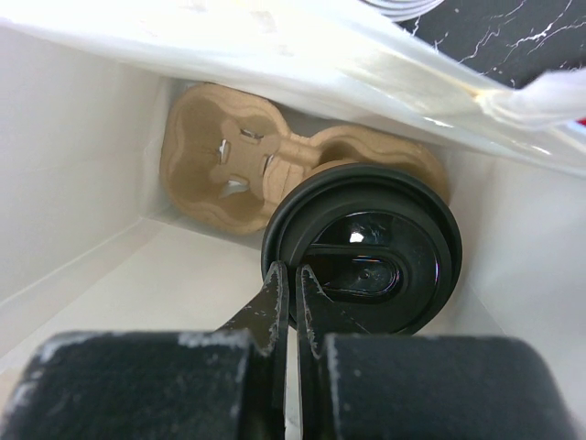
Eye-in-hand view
The point at 290,221 sits 154 millimeters from the camera.
The direct distance between the point at 293,255 and the point at 256,184 works out to 185 millimeters.
The scene depth at the point at 256,184 is 322 millimeters.
Looking through the camera, the point at 390,239 is about 154 millimeters away.
The point at 90,217 sits 221 millimeters from the camera.
In this image, the depth of the point at 293,255 is roughly 147 millimeters.
